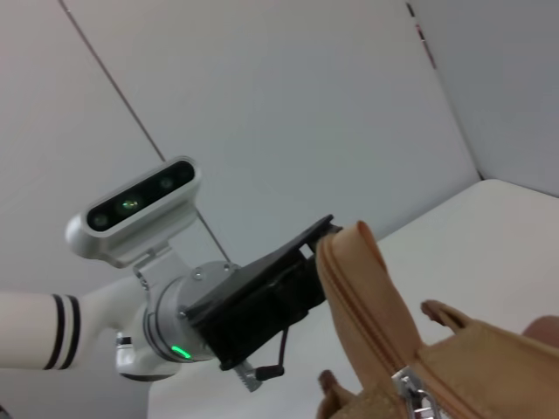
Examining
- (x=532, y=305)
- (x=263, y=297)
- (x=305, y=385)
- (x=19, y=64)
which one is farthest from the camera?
(x=19, y=64)

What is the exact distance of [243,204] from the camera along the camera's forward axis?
775 millimetres

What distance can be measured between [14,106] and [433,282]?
569 mm

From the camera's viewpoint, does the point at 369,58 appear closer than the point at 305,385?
No

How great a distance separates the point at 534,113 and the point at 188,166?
1.553ft

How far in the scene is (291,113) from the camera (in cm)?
75.2

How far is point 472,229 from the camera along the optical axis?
702mm

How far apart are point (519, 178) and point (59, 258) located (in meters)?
0.645

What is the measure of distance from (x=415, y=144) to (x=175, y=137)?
0.354 m

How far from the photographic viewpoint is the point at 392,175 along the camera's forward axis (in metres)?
0.807

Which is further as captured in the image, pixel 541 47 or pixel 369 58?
pixel 369 58

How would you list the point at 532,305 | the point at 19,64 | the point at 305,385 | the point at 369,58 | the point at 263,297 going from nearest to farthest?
the point at 263,297 → the point at 532,305 → the point at 305,385 → the point at 19,64 → the point at 369,58

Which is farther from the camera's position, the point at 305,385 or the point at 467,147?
the point at 467,147

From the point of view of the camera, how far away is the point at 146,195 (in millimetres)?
309

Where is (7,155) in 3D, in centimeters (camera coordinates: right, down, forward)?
(-36.1, -7.1, 69.3)

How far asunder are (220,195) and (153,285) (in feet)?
1.424

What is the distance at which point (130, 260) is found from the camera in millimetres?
326

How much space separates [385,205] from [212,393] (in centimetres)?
37.3

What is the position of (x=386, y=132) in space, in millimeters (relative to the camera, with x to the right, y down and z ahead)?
(150, -117, 787)

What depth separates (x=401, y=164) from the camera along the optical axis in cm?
80.4

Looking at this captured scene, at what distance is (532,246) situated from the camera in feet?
1.997

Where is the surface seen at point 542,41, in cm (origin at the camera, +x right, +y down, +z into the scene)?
(26.5, -17.5, 55.1)

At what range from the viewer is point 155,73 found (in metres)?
0.703
